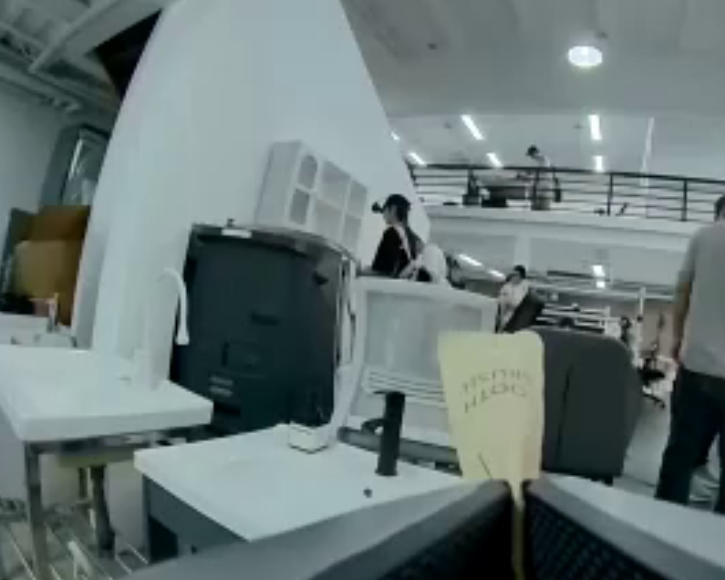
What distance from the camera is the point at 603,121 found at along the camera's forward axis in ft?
18.171

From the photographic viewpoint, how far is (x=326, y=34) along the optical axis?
3303 mm

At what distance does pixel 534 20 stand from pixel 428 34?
1862mm

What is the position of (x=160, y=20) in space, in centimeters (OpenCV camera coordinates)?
(-135.6, -160.6, 233.1)

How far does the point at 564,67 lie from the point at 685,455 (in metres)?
6.247

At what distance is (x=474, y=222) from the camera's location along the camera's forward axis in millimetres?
6370

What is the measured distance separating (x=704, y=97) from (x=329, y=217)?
572.8 cm

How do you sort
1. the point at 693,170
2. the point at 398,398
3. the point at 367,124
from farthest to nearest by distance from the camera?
1. the point at 693,170
2. the point at 367,124
3. the point at 398,398

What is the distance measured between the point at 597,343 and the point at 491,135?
6.751 meters

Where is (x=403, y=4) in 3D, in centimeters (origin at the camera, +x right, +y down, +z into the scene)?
(39.7, -457.3, 585.4)

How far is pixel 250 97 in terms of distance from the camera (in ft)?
9.219

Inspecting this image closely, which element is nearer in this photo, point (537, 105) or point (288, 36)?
point (288, 36)

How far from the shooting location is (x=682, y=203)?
4664 mm

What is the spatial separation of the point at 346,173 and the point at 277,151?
62.5 centimetres

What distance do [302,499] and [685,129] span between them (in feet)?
22.660

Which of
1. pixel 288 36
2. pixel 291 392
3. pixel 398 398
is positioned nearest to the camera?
pixel 398 398

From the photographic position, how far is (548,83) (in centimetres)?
562.2

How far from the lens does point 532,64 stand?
5702mm

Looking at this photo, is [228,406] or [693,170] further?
[693,170]

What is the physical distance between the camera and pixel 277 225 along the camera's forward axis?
9.792ft

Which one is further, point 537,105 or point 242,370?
point 537,105

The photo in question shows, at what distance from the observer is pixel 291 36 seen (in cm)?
298.3

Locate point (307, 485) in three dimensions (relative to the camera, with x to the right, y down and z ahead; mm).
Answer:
(-114, 360, 761)
